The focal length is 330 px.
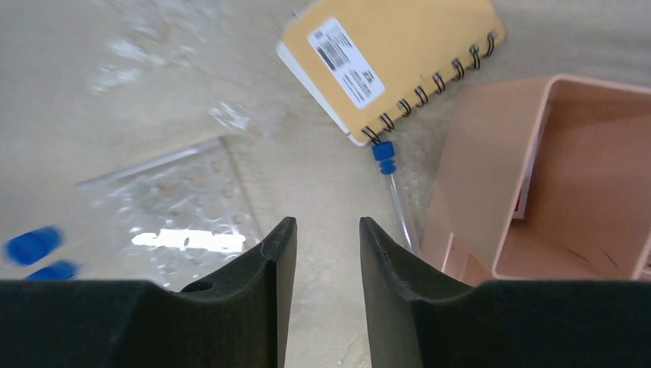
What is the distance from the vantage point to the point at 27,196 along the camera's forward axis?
0.218 meters

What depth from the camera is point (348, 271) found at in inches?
9.29

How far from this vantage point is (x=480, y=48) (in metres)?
0.188

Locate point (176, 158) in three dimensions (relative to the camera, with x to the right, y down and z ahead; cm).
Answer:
(-10.0, -2.0, 21.4)

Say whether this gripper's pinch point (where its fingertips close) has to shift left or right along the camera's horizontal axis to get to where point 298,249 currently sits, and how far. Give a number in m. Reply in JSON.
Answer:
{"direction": "left", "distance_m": 0.022}

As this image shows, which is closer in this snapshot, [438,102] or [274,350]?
[274,350]

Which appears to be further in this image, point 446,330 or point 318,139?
point 318,139

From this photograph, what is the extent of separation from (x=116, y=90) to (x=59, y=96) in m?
0.036

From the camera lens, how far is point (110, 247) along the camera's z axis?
0.228 metres

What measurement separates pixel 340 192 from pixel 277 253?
125mm

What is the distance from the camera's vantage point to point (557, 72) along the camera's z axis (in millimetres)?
203

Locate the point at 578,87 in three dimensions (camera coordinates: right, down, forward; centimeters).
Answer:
(9.4, -3.9, 12.6)

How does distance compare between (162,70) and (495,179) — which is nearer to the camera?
(495,179)

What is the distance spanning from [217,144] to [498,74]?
7.07 inches

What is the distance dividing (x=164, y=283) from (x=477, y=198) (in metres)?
0.213

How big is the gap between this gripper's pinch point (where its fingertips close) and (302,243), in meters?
0.085

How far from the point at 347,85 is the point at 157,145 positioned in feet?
0.412

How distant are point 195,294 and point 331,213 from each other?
0.160 m

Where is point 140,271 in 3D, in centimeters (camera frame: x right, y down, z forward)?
(-13.5, 5.7, 23.3)

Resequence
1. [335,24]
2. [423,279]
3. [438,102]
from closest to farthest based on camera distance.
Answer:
[423,279]
[335,24]
[438,102]

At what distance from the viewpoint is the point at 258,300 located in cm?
7.3

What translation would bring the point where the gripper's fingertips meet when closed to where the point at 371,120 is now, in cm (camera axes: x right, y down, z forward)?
(2.5, -5.5, 4.6)

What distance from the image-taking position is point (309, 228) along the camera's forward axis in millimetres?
227

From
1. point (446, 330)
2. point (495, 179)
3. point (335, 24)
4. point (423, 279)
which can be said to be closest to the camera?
point (446, 330)

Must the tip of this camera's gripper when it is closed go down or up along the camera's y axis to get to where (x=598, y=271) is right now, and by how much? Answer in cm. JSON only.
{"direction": "down", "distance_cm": 2.3}

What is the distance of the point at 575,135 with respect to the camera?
180mm

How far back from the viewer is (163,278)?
23.5cm
